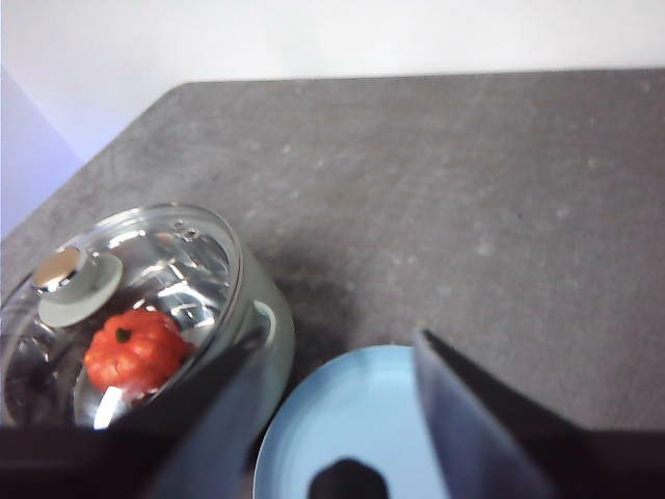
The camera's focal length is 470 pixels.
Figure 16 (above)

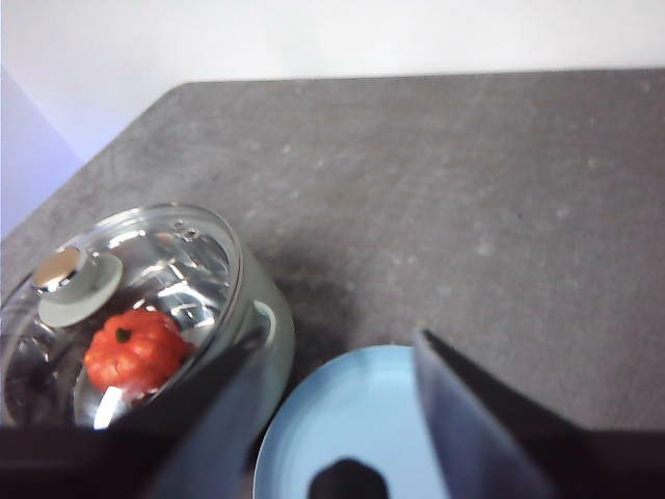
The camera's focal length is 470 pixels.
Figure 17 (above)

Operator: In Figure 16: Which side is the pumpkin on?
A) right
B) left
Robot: B
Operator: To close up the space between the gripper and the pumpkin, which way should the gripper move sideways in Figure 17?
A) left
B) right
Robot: A
